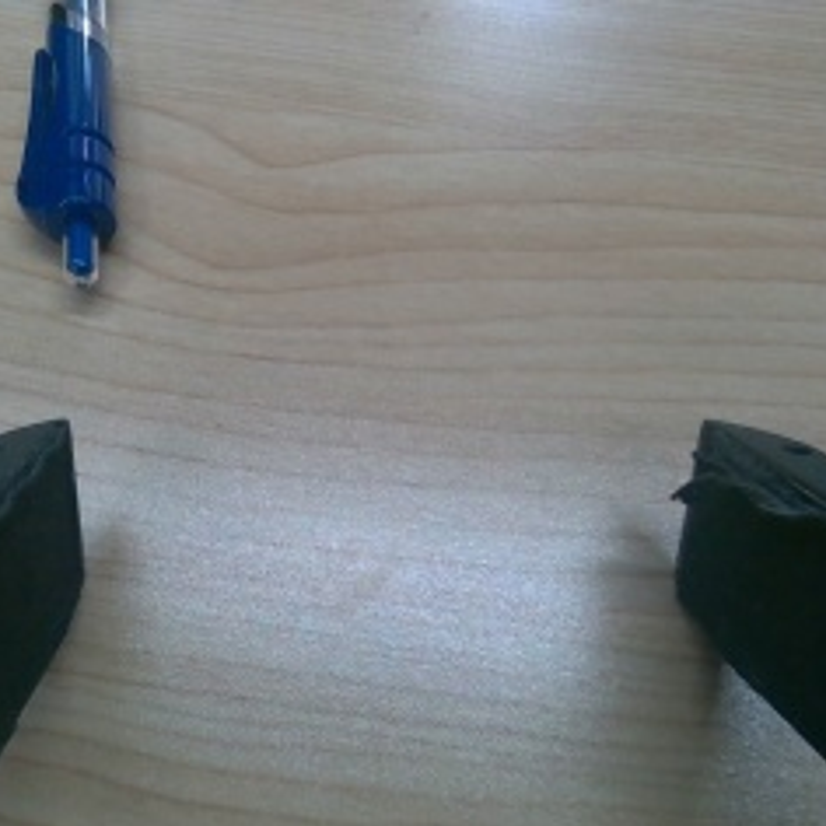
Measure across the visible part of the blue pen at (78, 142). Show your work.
Actual span ≈ 1.5 cm
Opposite edges: (27, 145), (115, 141)
Apparent span = sqrt((115 - 27)^2 + (145 - 141)^2) = 88 px
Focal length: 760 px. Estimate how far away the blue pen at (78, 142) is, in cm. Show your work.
Depth = focal length * actual span / apparent span = 760 * 1.5 / 88 = 13.0 cm
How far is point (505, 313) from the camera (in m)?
0.125
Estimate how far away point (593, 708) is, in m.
0.098
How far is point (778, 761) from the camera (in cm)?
9.5
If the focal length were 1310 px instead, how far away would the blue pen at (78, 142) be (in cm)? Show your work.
Depth = focal length * actual span / apparent span = 1310 * 1.5 / 88 = 22.3 cm
